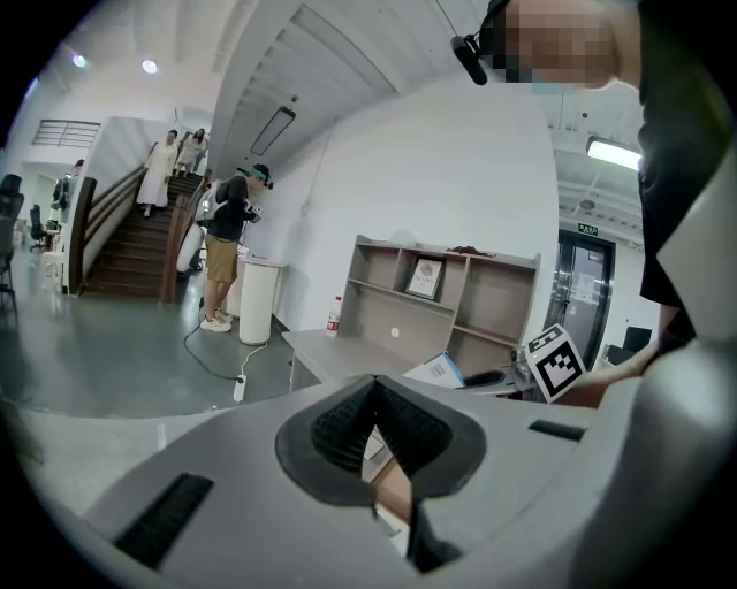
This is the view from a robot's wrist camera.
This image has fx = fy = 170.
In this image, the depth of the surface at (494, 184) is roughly 65 centimeters.
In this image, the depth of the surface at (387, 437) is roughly 9 centimeters.
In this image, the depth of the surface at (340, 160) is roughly 137 centimeters.
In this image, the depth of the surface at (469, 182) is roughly 72 centimeters.
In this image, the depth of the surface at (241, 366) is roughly 99 centimeters.
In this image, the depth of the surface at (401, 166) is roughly 97 centimeters.
